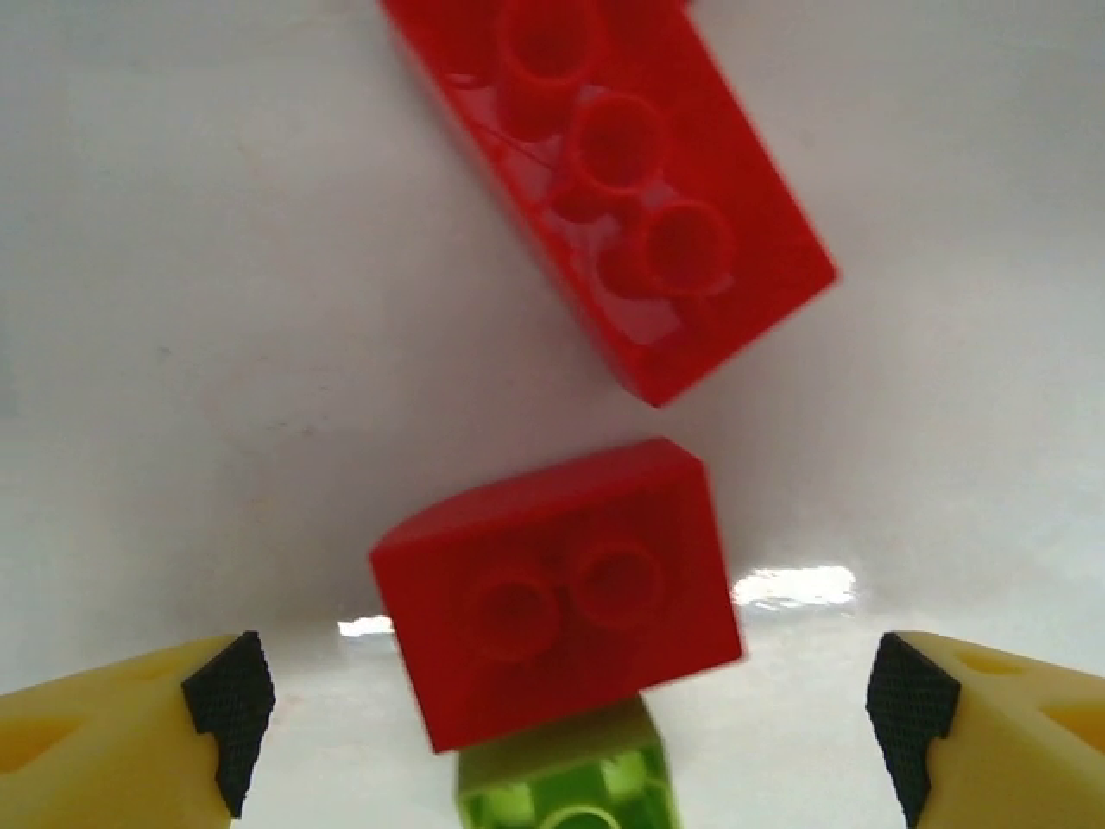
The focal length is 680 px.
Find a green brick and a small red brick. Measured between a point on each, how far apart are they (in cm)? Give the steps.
Green brick: at (561, 786), depth ≈ 10.3 cm
Small red brick: at (556, 588), depth ≈ 9.7 cm
Gap in the image plane ≈ 3.2 cm
Depth gap = 10.3 − 9.7 = 0.6 cm
Straight-line distance = √(gap in the image plane² + depth gap²) = √(3.2² + 0.6²) = 3.3 cm
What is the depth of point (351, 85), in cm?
10.3
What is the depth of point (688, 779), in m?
0.128
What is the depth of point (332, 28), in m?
0.101
